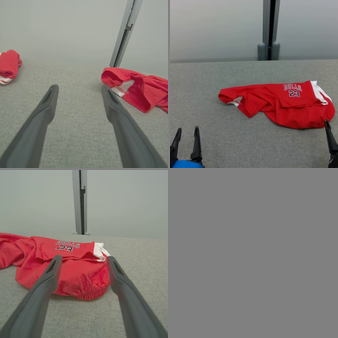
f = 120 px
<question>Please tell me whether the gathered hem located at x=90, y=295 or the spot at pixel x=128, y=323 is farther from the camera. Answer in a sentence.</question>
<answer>The farther one is the gathered hem located at x=90, y=295.</answer>
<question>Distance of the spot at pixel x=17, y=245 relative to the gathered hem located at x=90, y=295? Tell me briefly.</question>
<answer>Just about 20.6 cm.</answer>
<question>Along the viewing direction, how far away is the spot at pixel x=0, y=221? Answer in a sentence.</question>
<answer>The depth is 75.7 cm.</answer>
